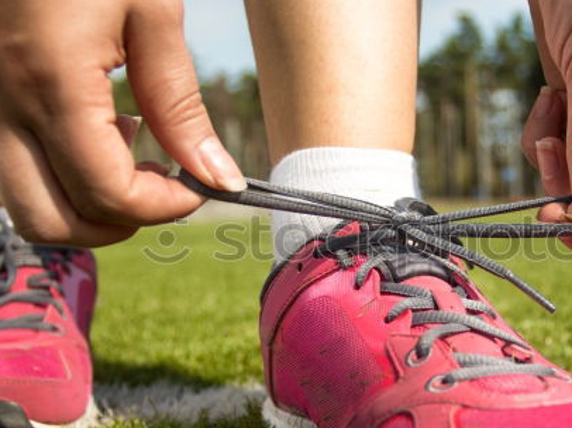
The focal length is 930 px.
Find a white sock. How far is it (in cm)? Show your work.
Position in the image: (340, 180)
Edge pixels: (269, 216), (412, 156)
Size in pixels = sqrt((412 - 269)^2 + (216 - 156)^2) = 155 px
Actual size ≈ 7.0 cm
Distance from the camera = focal length * actual size / size in pixels = 930 * 7.0 / 155 = 42.0 cm
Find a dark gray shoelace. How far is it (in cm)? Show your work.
Position in the image: (421, 255)
Edge pixels: (181, 175), (561, 373)
Size in pixels = sqrt((561 - 181)^2 + (373 - 175)^2) = 428 px
Actual size ≈ 18.9 cm
Distance from the camera = focal length * actual size / size in pixels = 930 * 18.9 / 428 = 41.1 cm
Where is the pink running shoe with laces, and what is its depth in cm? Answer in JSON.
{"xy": [465, 418], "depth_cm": 33.3}
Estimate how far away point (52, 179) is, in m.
0.29
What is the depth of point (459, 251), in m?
0.42
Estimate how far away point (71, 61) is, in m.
0.28
